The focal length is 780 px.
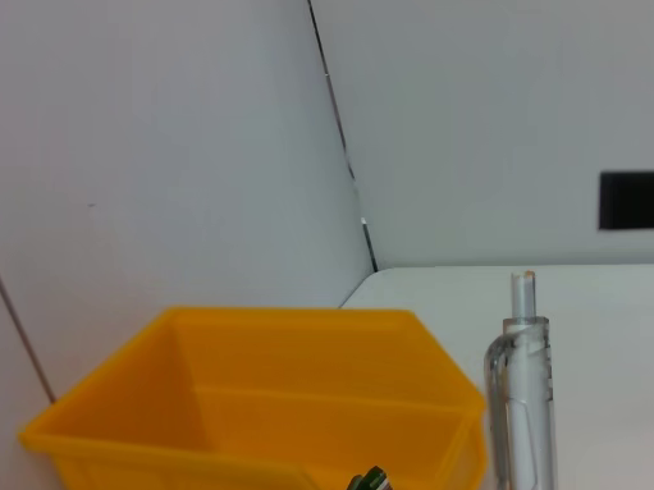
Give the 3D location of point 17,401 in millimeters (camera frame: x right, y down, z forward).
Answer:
(-168, 85, 431)

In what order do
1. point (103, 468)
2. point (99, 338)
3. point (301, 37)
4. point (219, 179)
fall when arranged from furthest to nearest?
point (301, 37) → point (219, 179) → point (99, 338) → point (103, 468)

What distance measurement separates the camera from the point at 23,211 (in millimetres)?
437

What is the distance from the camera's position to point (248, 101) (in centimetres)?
62.0

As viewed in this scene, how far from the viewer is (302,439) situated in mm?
507

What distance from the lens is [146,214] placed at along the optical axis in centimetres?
51.9

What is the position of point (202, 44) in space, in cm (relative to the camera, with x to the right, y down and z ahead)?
(-9.0, -14.6, 57.4)

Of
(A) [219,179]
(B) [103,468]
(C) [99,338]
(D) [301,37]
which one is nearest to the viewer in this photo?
(B) [103,468]

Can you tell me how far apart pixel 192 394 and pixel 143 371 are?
47 millimetres

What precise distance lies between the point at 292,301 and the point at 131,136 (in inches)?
8.80

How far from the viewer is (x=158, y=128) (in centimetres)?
53.0

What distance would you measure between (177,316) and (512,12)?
13.98 inches

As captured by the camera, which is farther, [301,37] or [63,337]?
[301,37]

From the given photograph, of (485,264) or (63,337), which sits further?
(485,264)

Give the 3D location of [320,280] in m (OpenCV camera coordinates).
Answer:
(-0.006, 0.033, 0.713)

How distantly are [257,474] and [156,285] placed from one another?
8.32 inches

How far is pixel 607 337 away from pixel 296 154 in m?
0.295

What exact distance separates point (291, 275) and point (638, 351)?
11.12 inches

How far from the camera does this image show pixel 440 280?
72.7 centimetres

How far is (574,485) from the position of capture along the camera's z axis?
0.449 m

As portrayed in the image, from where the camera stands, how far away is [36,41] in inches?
17.55

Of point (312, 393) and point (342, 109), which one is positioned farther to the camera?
point (342, 109)

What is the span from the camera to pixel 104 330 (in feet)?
1.594
